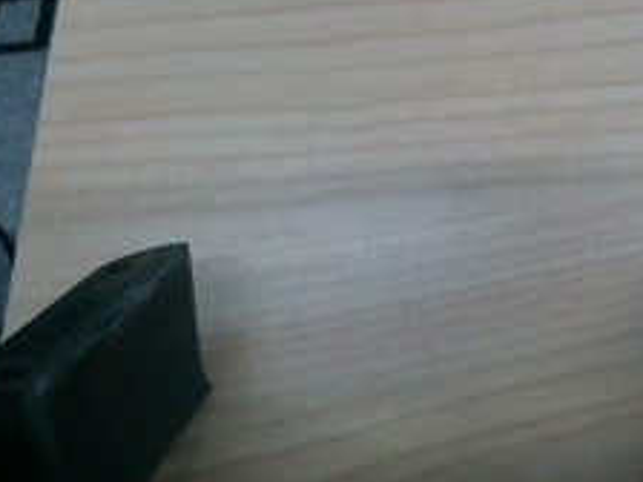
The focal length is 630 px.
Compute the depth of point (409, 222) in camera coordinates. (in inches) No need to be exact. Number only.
4
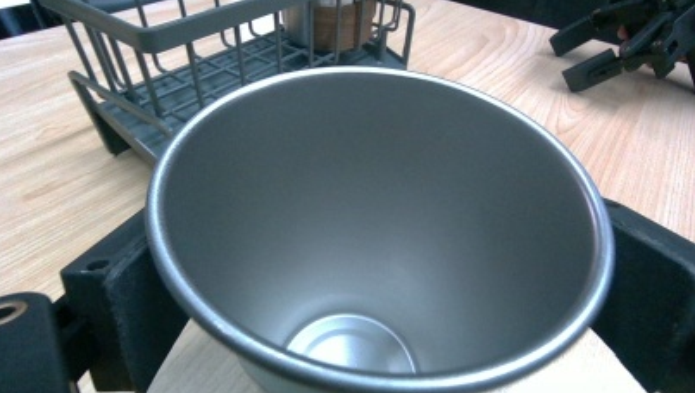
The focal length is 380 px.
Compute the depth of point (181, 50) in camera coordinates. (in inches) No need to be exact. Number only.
14
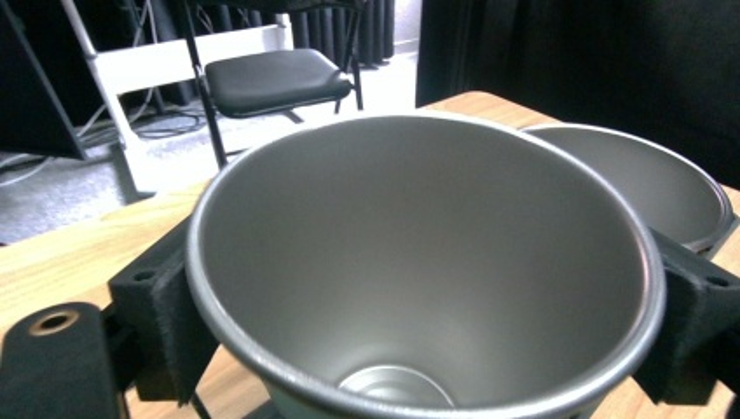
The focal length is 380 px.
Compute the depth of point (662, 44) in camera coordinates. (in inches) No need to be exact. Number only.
39
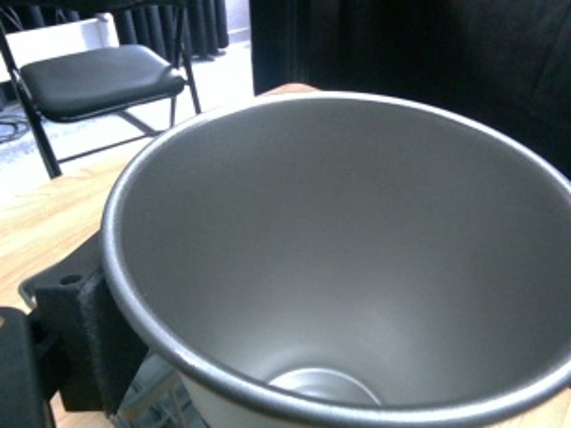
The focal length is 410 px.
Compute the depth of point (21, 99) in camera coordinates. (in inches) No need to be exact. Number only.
39
